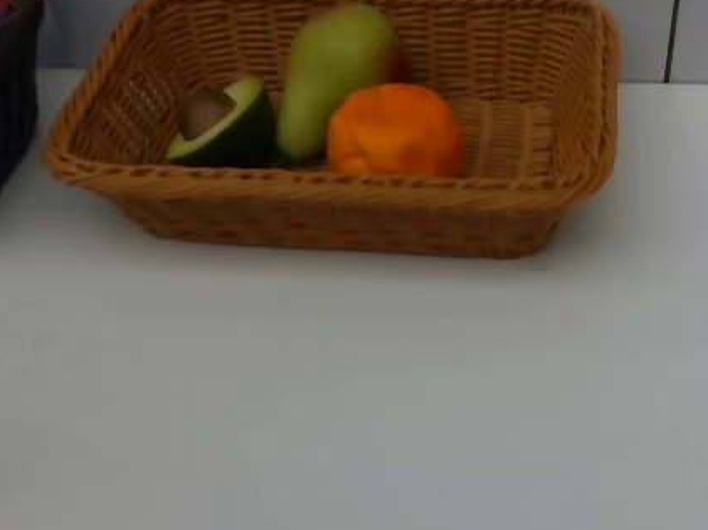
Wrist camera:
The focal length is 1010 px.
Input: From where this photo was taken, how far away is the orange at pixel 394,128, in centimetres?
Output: 53.2
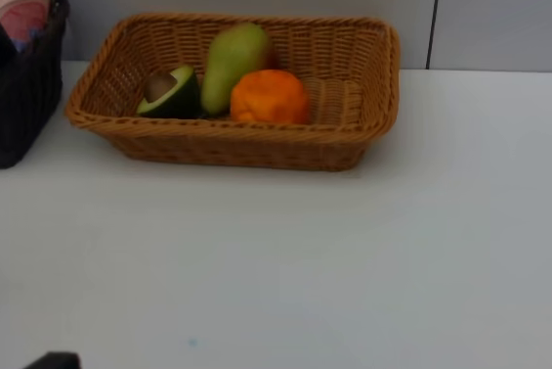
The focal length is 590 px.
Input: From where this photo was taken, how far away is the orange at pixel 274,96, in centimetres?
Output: 53.2
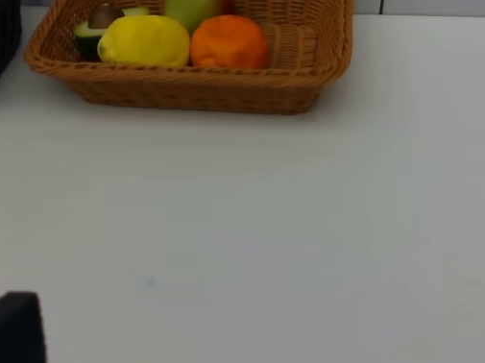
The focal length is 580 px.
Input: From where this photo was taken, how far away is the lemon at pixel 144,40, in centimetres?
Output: 53.3
